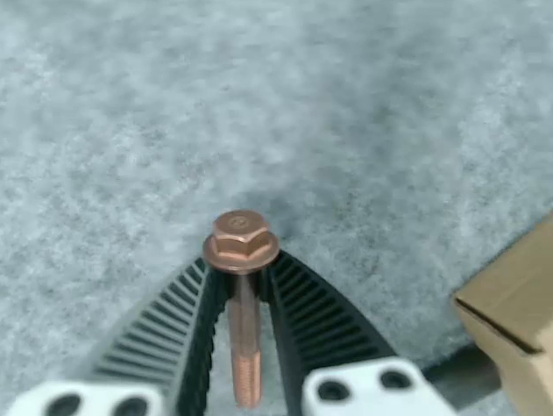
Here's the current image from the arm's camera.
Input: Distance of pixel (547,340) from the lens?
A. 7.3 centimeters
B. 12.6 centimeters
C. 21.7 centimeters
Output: B. 12.6 centimeters
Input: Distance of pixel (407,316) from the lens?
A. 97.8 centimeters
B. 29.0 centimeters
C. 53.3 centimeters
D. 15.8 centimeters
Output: D. 15.8 centimeters
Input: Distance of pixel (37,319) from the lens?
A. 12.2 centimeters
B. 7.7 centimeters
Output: A. 12.2 centimeters
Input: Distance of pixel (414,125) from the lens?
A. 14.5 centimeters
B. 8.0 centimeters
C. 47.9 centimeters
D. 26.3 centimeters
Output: A. 14.5 centimeters
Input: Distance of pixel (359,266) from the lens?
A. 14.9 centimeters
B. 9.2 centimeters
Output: A. 14.9 centimeters
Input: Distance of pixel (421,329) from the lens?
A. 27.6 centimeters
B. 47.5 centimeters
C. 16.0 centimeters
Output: C. 16.0 centimeters
